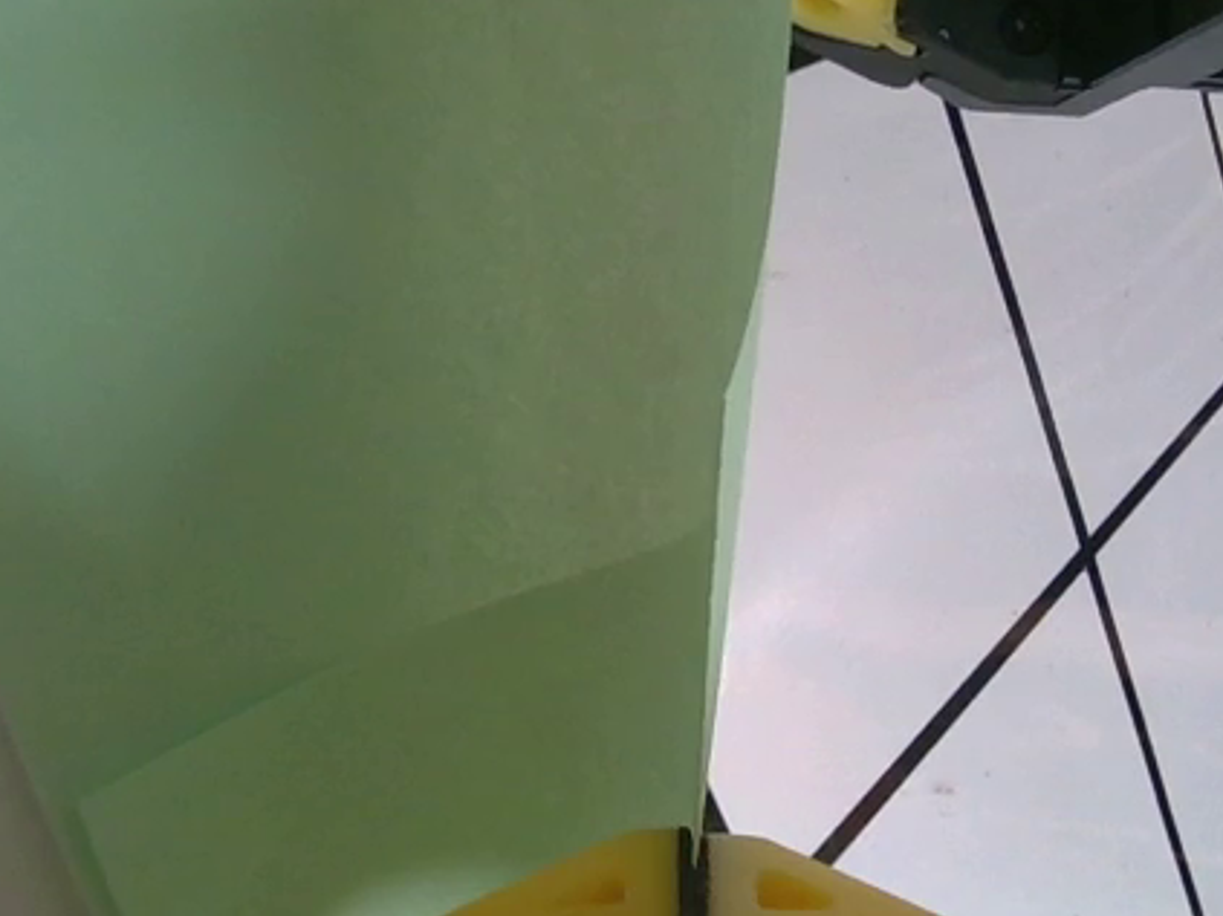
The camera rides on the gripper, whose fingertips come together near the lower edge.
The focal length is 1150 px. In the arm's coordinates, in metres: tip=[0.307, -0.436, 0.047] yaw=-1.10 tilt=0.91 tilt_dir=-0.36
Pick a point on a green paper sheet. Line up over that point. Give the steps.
Green paper sheet: at (267, 160)
Spot straight below the gripper: (486, 837)
Offset right in the image ≈ -0.026 m
Offset up in the image ≈ 0.063 m
Image right, in the arm's axes = (cos(yaw), sin(yaw)) = (cos(-1.10), sin(-1.10)) = (0.454, -0.891)
Image up, in the arm's axes = (-sin(yaw), cos(yaw)) = (0.891, 0.454)
Move = offset right × image right + offset up × image up = -0.026 × (0.454, -0.891) + 0.063 × (0.891, 0.454) = (0.044, 0.052) m
Target = tip + move = (0.307, -0.436) + (0.044, 0.052) = (0.351, -0.384) m
Length of the move = √(0.044² + 0.052²) = 0.068 m
Lined up before the move (within 0.02 m)? 0.068 ≥ 0.02, so no
